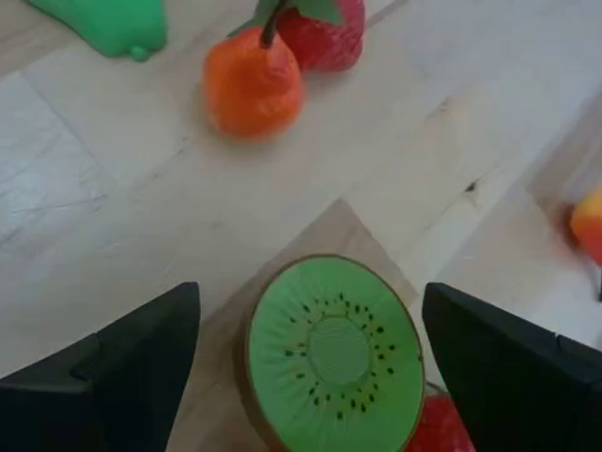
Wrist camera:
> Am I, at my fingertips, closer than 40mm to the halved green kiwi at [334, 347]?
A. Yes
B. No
A
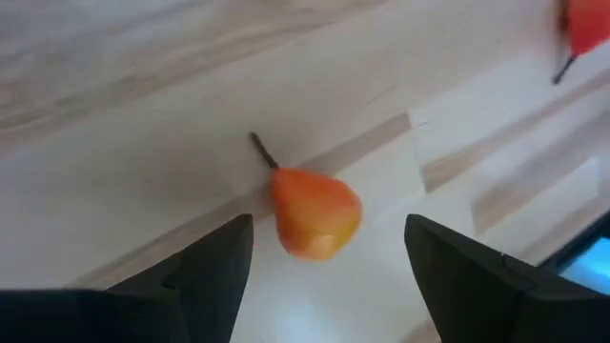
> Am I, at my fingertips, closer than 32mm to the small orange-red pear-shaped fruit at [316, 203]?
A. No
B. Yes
B
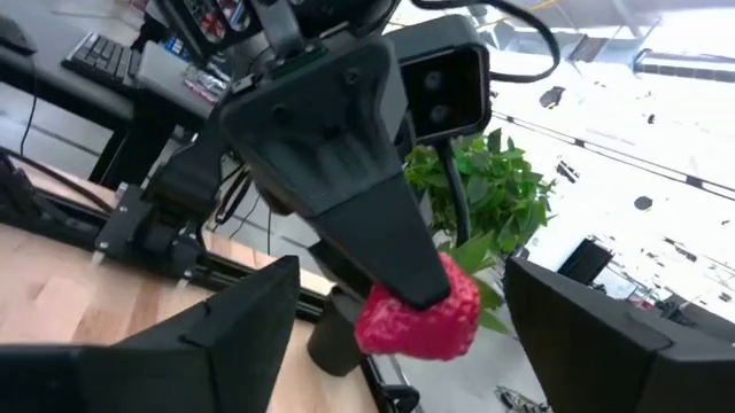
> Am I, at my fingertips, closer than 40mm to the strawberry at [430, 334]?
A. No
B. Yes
B
